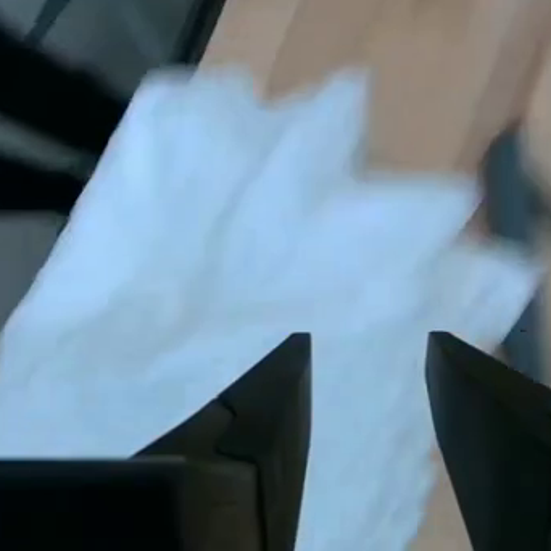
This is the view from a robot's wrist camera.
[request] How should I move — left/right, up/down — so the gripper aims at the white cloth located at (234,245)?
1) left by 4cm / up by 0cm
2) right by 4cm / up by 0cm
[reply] 1
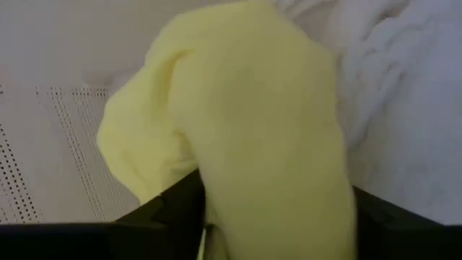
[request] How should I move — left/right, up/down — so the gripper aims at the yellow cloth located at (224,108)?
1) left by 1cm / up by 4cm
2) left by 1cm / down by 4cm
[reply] 1
